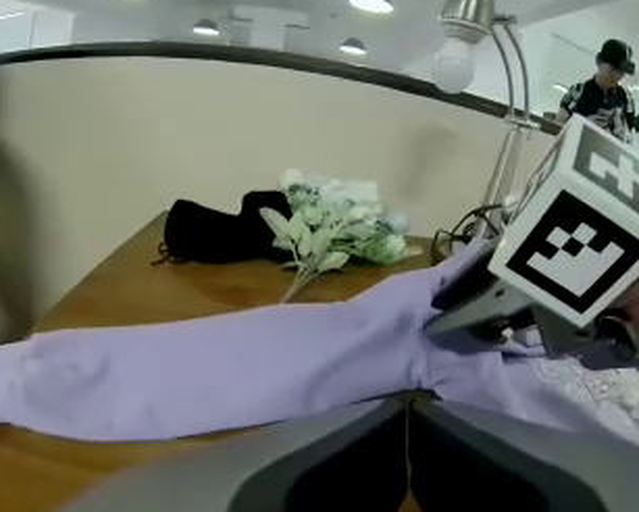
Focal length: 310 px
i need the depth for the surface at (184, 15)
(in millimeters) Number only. 4383
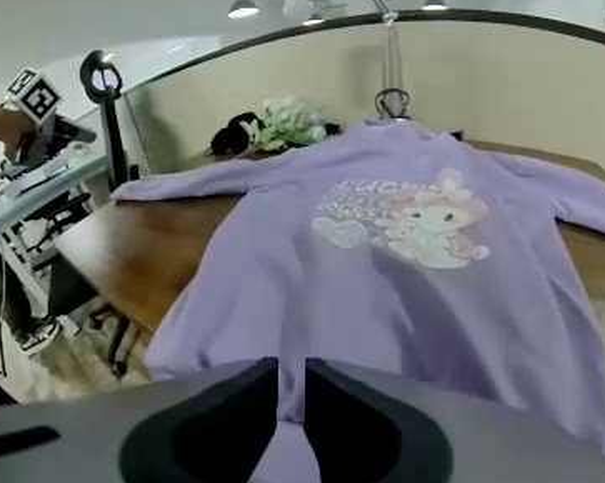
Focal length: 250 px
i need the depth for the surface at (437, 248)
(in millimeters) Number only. 218
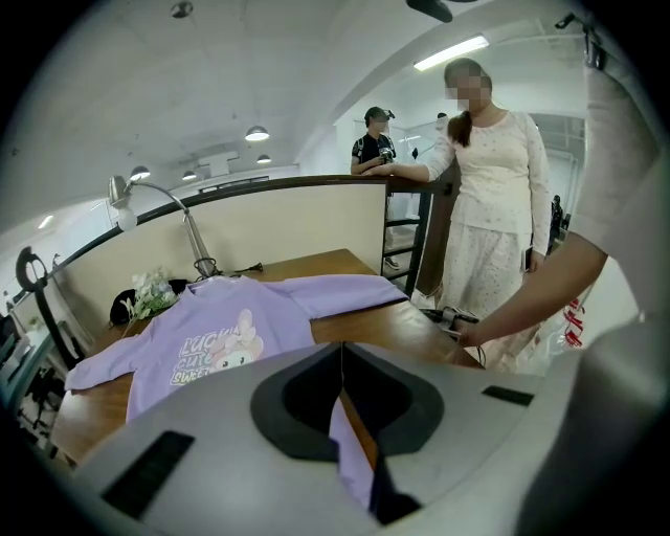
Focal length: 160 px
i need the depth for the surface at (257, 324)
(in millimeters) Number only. 284
